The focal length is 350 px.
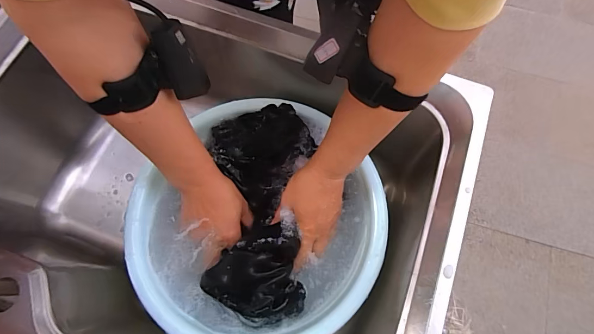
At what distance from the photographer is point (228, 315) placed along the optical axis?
43.2 centimetres

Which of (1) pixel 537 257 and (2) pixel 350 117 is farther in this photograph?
(1) pixel 537 257

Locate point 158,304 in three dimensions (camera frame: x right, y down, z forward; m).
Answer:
(-0.167, 0.166, 0.432)

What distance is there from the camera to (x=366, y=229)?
1.525 feet

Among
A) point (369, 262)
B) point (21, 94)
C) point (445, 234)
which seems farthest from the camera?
point (21, 94)

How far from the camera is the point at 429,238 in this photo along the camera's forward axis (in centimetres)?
35.9

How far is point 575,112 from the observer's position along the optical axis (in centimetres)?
119.5

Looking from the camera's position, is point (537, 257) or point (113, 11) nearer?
point (113, 11)

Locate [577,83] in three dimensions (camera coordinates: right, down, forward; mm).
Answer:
(1005, -297, 1233)

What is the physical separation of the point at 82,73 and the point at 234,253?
24.4cm

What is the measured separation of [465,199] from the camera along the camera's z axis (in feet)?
1.171

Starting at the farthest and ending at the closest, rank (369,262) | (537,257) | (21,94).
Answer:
(537,257) → (21,94) → (369,262)

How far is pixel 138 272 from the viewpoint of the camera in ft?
1.454

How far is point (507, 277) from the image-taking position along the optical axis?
3.367 feet

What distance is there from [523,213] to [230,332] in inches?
39.99

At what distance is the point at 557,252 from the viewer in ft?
3.442

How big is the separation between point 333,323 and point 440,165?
0.218 meters

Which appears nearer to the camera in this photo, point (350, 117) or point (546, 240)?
point (350, 117)

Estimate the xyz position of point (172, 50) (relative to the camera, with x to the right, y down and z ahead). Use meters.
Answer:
(-0.114, -0.106, 0.330)

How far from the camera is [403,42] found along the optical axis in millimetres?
283

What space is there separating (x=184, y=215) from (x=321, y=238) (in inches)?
7.16

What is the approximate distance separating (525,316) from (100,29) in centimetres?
120.8

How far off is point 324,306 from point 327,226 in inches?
4.00
